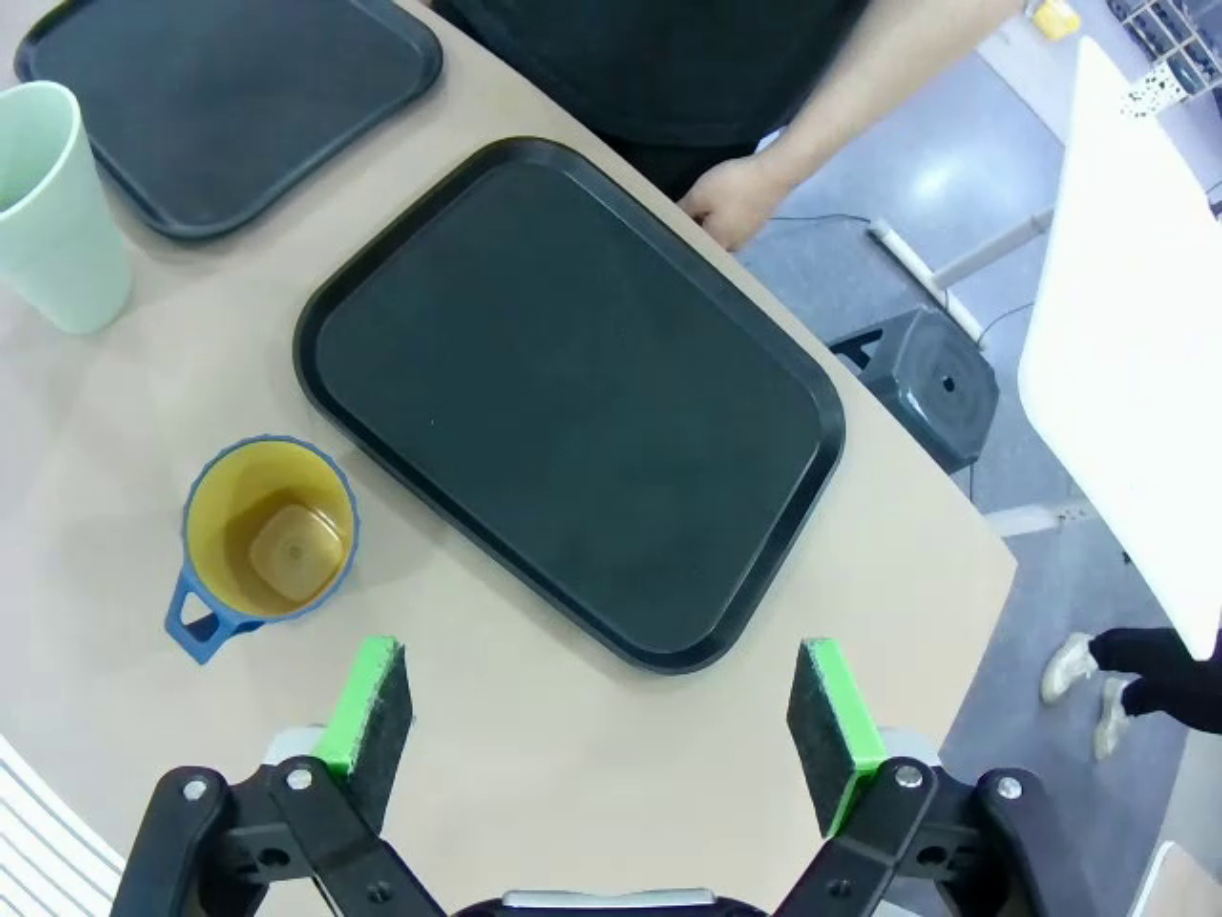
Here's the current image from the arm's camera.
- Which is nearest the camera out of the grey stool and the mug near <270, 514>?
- It's the mug.
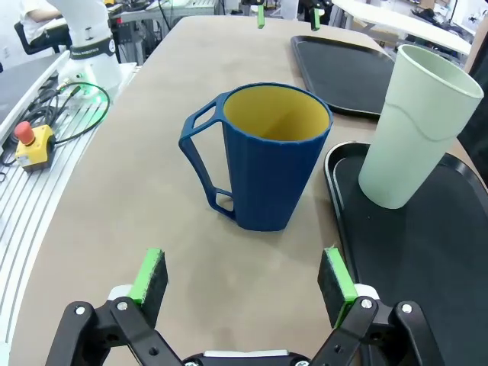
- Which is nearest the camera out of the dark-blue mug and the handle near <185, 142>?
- It's the handle.
